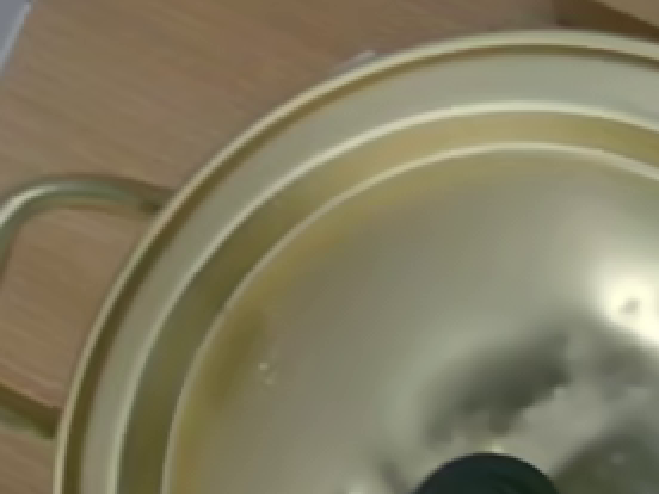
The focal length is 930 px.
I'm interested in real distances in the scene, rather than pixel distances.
The distance separating the spot at column 409, row 402 and the spot at column 550, row 459 is roughly 1.0 inches.
The distance separating the lid at pixel column 626, row 287 and the spot at column 621, row 392 is roughly 0.7 inches.
The distance separating the spot at column 280, row 428 and the spot at column 380, row 32 is roughly 4.8 inches.
The distance separating the spot at column 521, row 418 and the spot at column 44, row 352 is roughly 6.6 inches.
